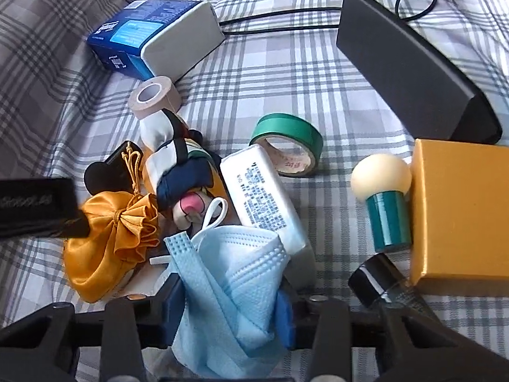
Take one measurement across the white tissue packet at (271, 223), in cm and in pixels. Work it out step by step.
Actual size ≈ 8.6 cm
Opposite edges: (237, 151), (303, 289)
Size in pixels = √((303 − 237)² + (289 − 151)²) = 153 px
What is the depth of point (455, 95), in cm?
16.7
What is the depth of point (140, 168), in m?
0.24
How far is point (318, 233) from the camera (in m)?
0.21
